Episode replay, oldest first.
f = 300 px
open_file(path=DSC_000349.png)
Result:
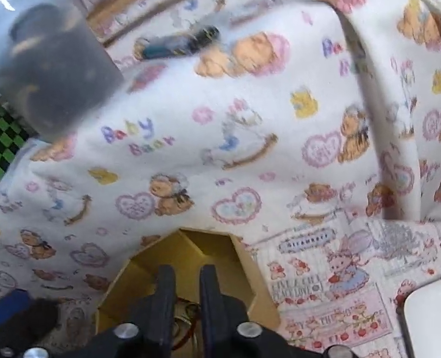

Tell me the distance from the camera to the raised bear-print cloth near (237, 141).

The raised bear-print cloth near (237, 141) sits about 6.6 inches away.

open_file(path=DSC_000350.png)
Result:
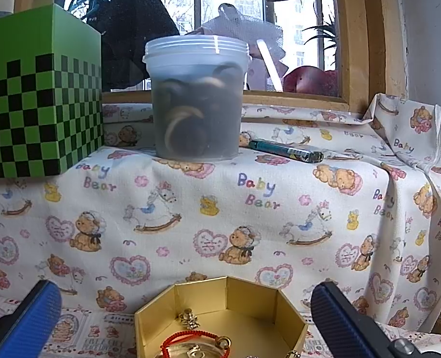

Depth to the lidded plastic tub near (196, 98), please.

Looks like 9.2 inches.

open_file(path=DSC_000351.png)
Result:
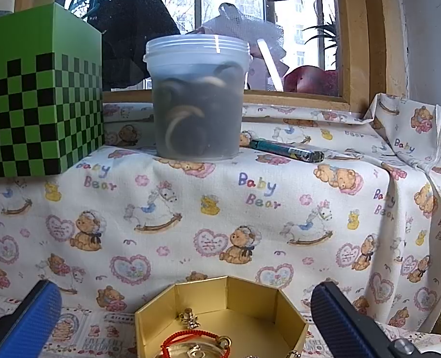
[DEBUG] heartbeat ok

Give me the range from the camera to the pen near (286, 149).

The depth is 10.7 inches.

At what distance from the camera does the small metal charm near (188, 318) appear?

About 9.3 inches.

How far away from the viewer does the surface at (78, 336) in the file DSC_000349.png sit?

About 9.1 inches.

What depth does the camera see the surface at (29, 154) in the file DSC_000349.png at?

I'd estimate 7.5 inches.

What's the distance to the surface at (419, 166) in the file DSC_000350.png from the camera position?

It's about 10.4 inches away.

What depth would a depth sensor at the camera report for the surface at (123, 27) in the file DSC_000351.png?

The camera is 22.0 inches from the surface at (123, 27) in the file DSC_000351.png.

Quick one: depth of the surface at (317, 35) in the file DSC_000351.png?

It's roughly 58.1 inches from the lens.

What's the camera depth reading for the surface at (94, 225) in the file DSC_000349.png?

Around 8.3 inches.

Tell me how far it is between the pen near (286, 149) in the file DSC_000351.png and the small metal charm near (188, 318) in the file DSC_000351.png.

Straight line: 7.0 inches.

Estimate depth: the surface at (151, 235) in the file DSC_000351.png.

Roughly 9.4 inches.

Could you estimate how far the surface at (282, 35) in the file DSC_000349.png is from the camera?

About 5.4 inches from the camera.

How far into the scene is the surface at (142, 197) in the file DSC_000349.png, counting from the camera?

About 7.8 inches.

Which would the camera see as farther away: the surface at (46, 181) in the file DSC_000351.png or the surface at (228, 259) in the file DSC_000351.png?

The surface at (228, 259) in the file DSC_000351.png is further.

